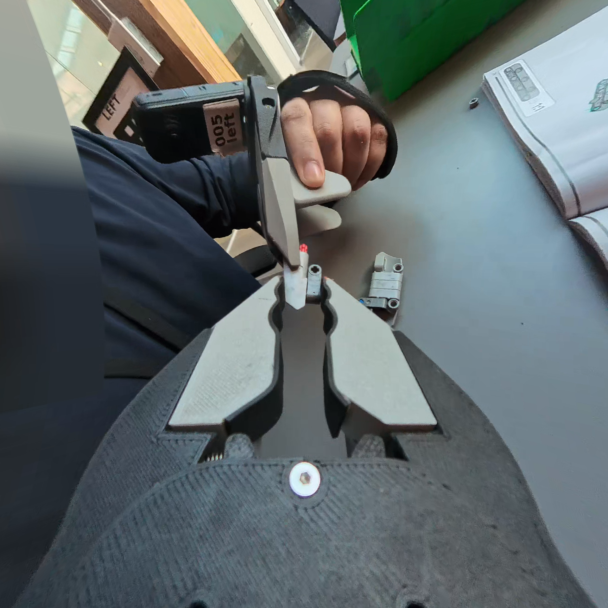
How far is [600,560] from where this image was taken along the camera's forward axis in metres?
0.095

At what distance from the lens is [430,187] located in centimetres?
23.2

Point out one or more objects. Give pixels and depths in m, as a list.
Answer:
- dark grey connector (314,279): 0.141 m
- small grey sub-assembly (383,284): 0.197 m
- green bin (427,42): 0.294 m
- open instruction booklet (559,131): 0.169 m

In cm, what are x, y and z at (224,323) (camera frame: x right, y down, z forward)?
(-3.1, 0.7, 9.8)

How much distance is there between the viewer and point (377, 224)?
251mm

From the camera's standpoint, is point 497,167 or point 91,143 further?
point 91,143

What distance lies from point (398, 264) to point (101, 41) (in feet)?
14.298

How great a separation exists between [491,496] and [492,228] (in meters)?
0.184

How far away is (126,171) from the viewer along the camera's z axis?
29.9cm

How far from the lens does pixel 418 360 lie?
8.2 cm

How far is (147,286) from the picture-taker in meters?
0.268

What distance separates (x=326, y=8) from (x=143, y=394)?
4.743 ft

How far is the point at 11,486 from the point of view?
0.538 ft

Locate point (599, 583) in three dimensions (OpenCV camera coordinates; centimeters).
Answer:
(10.7, 10.2, 9.3)

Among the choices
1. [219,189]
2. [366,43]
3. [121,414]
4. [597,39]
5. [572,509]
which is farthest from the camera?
[219,189]

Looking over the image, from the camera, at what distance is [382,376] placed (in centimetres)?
7.7

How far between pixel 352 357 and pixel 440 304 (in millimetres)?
123

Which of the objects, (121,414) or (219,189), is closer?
(121,414)
